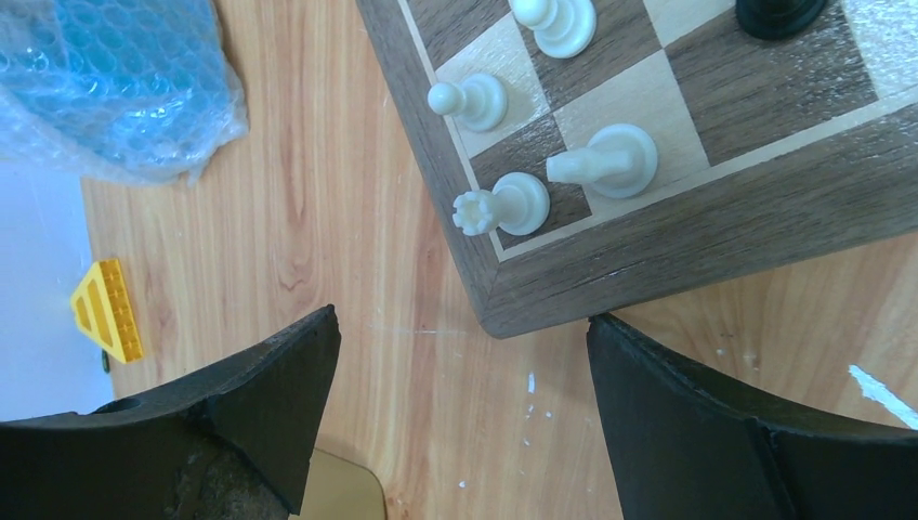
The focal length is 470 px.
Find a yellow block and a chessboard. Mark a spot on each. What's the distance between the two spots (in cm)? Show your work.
Yellow block: at (100, 303), depth ≈ 43.7 cm
Chessboard: at (778, 119), depth ≈ 9.6 cm
Difference in the image plane ≈ 41.6 cm
Depth difference = 43.7 - 9.6 = 34.1 cm
Distance = sqrt(difference in the image plane^2 + depth difference^2) = sqrt(41.6^2 + 34.1^2) = 53.8 cm
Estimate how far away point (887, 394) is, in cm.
11.5
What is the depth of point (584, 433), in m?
0.170
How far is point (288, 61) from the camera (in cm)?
22.6
